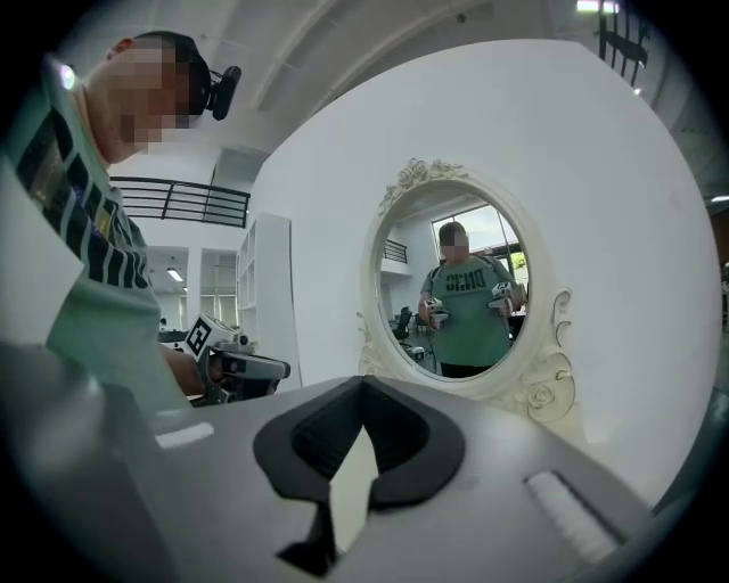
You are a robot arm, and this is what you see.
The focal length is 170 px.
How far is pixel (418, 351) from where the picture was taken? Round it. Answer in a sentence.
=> The depth of pixel (418, 351) is 21 inches.
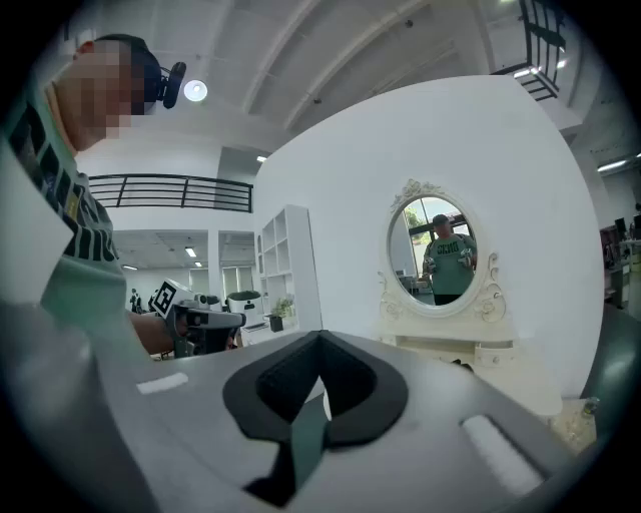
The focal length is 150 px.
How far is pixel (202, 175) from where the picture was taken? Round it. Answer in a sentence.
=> The depth of pixel (202, 175) is 119 inches.
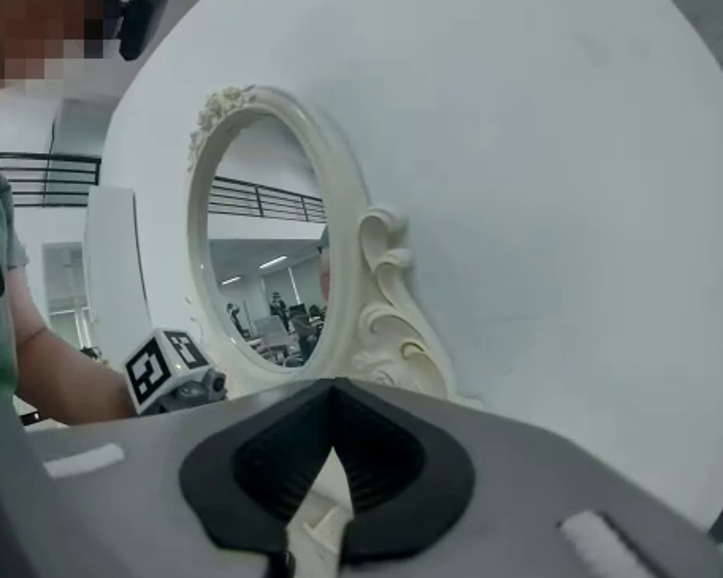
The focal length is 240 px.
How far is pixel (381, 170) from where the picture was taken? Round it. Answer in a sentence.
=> The depth of pixel (381, 170) is 12 inches.
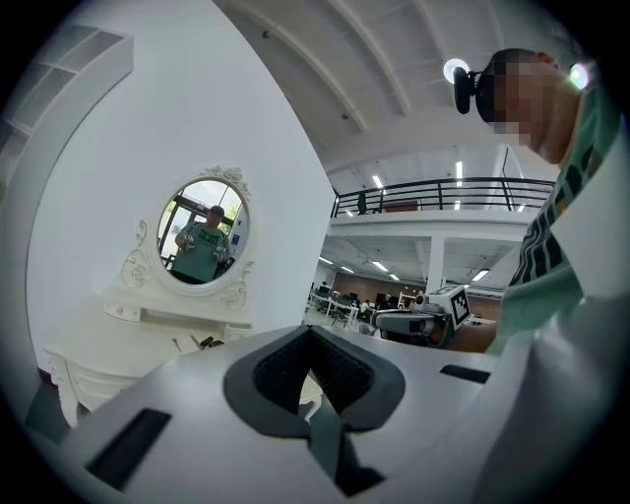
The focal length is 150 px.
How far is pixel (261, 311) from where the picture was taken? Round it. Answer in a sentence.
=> The depth of pixel (261, 311) is 36 inches.
